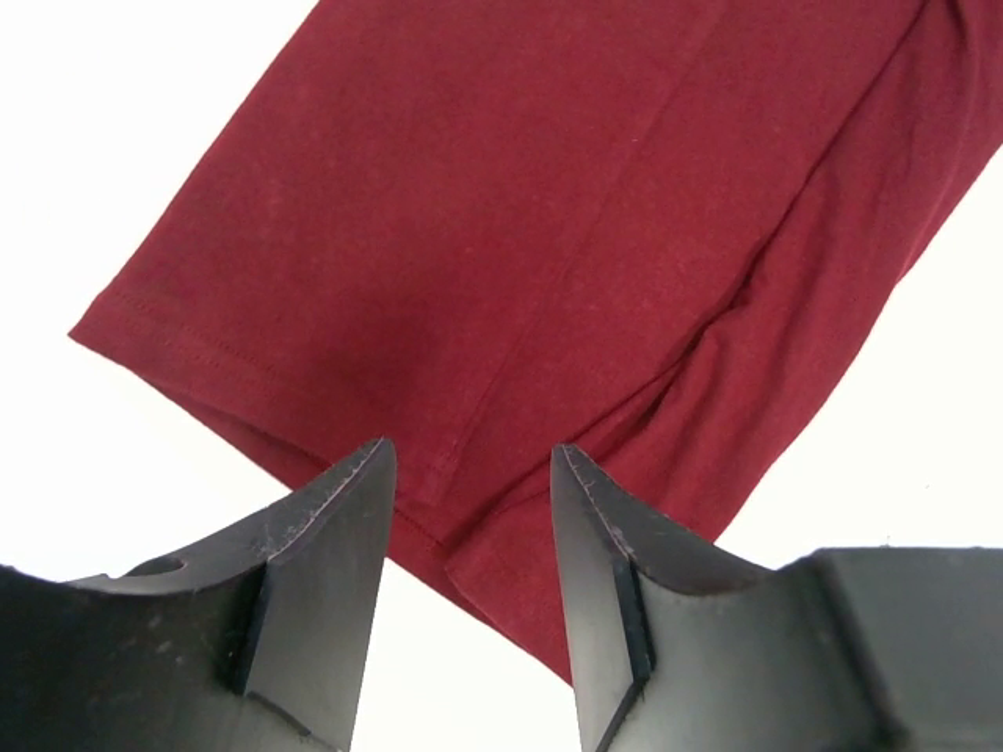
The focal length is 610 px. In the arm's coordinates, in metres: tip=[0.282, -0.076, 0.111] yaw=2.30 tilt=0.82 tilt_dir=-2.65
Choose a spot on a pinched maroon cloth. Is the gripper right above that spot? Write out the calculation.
Pinched maroon cloth: pixel (486, 234)
Spot straight below the gripper: (422, 407)
Error right in the picture: about 0.025 m
Error up in the picture: about 0.067 m
Picture right, in the arm's axes = (cos(yaw), sin(yaw)) = (cos(2.30), sin(2.30)) = (-0.666, 0.746)
Picture up, in the arm's axes = (-sin(yaw), cos(yaw)) = (-0.746, -0.666)
Move = error right * picture right + error up * picture up = 0.025 * (-0.666, 0.746) + 0.067 * (-0.746, -0.666) = (-0.067, -0.026) m
New position = tip + move = (0.282, -0.076) + (-0.067, -0.026) = (0.215, -0.102) m
Length of the move = sqrt((-0.067)^2 + (-0.026)^2) = 0.072 m
Lined up (within 0.02 m)? 0.072 >= 0.02, so no
